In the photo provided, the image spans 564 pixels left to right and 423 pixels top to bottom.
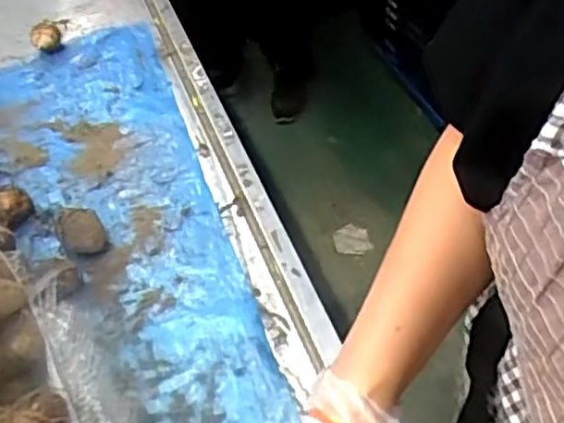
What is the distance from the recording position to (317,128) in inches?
69.56

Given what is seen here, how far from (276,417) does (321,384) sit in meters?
0.154

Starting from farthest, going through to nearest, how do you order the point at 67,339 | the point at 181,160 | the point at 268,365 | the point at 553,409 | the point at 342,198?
the point at 342,198 → the point at 181,160 → the point at 268,365 → the point at 67,339 → the point at 553,409

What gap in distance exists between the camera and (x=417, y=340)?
1.402 feet

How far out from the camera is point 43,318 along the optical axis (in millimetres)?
505

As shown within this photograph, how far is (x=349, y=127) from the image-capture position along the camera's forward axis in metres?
1.763

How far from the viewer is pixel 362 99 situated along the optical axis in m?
1.772

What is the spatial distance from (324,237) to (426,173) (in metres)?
1.095

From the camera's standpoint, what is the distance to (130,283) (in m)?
0.642

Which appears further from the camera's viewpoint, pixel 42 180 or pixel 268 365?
pixel 42 180

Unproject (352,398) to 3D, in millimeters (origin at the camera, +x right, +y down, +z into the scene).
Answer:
(41, 107, 407)

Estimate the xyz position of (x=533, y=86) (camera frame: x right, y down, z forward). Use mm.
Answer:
(105, -53, 282)

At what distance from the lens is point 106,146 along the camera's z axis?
74.8 centimetres

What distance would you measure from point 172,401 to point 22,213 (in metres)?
0.257

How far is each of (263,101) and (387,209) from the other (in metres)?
0.443

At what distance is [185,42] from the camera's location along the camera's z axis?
793 millimetres

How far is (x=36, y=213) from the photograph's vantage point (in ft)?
2.280

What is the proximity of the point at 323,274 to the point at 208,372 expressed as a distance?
0.957 meters

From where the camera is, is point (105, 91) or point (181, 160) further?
point (105, 91)

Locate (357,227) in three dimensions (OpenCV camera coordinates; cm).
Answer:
(17.5, 3.5, 159.5)

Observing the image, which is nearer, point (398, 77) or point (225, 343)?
point (225, 343)

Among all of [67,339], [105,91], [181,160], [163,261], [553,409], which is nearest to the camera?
[553,409]

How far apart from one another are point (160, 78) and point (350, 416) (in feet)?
1.680
